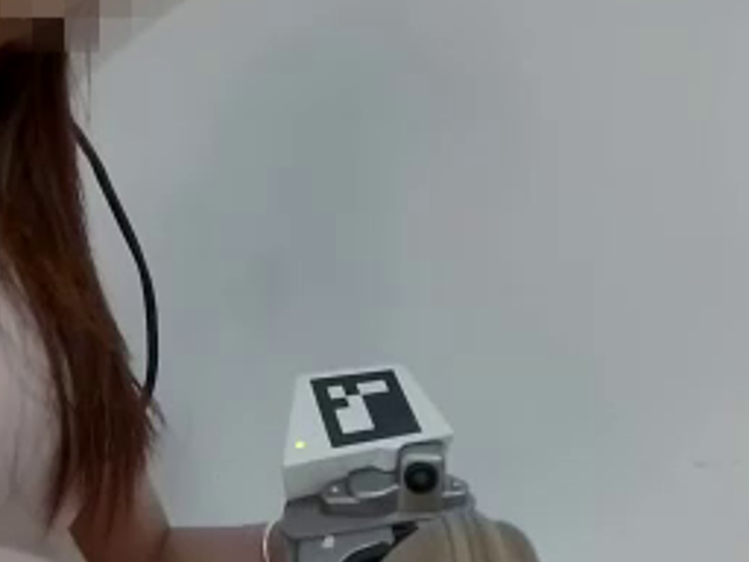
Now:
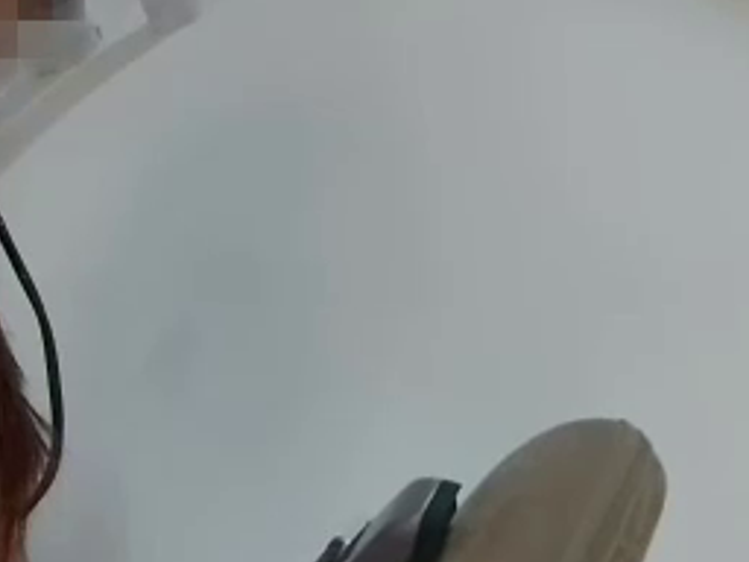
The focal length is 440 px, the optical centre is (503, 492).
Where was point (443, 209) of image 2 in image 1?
[539, 176]
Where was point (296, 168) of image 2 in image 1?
[394, 112]
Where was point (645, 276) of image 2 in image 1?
[731, 277]
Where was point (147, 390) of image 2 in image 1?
[227, 326]
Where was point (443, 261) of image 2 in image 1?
[532, 233]
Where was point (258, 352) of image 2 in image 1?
[339, 303]
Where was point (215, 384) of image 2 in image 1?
[293, 330]
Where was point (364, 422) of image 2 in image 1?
[433, 387]
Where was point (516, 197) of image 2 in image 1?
[615, 174]
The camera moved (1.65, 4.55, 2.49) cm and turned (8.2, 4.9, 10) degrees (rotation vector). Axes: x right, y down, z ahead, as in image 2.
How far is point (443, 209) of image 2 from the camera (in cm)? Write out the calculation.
Same point in image 1: (539, 176)
Lens distortion: too large to triangulate
Depth by eye ≈ 52.0 cm
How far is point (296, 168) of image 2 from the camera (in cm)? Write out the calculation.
Same point in image 1: (394, 112)
Lens distortion: too large to triangulate
Depth by eye ≈ 47.9 cm
